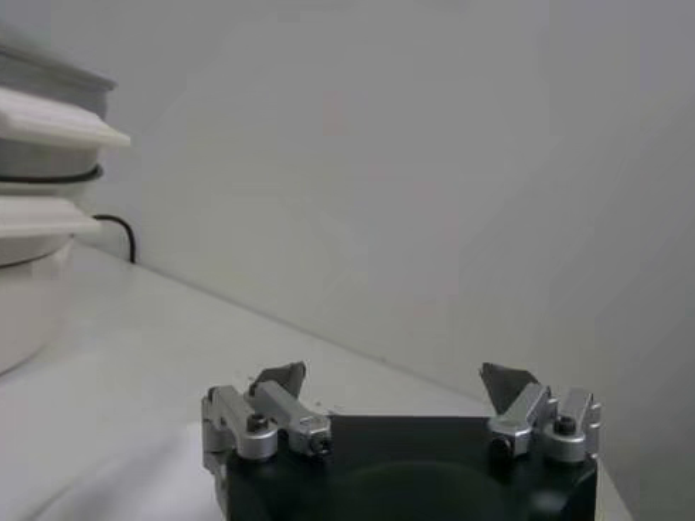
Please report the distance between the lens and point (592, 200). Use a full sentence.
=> Point (592, 200) lies at roughly 0.474 metres from the camera.
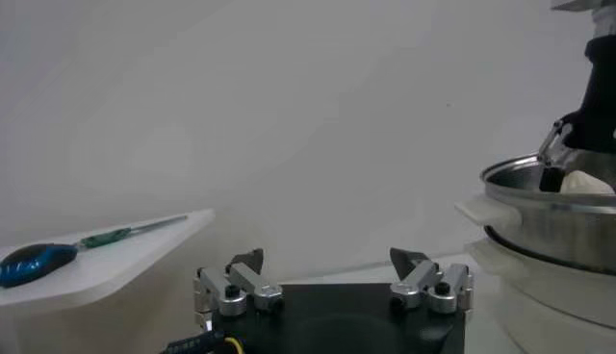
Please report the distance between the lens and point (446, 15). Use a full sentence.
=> Point (446, 15) lies at roughly 0.616 metres from the camera.
